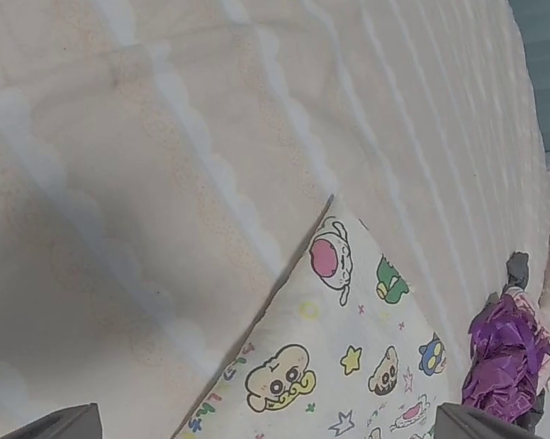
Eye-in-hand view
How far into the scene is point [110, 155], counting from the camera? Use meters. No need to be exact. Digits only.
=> 0.16
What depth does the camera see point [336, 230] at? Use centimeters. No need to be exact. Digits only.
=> 26
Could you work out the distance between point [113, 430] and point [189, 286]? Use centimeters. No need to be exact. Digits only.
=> 8
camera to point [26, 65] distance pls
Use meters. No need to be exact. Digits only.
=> 0.13
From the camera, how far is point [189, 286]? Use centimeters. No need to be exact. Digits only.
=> 19
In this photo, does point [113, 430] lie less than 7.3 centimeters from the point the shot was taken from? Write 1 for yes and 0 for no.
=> 0
